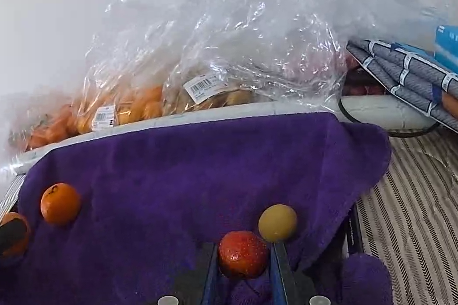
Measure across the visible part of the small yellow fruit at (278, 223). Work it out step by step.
Real size ≈ 2.4 cm
Edge pixels: (257, 223), (297, 223)
Size in pixels = 297 - 257 = 40 px
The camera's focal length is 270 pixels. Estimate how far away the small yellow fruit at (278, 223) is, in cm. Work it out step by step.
Distance = focal length * real size / size in pixels = 270 * 2.4 / 40 = 16.2 cm
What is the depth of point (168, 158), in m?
0.242
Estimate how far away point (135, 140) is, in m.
0.250
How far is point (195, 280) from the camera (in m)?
0.088
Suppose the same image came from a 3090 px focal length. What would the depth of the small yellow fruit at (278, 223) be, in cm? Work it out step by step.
Distance = focal length * real size / size in pixels = 3090 * 2.4 / 40 = 185.4 cm
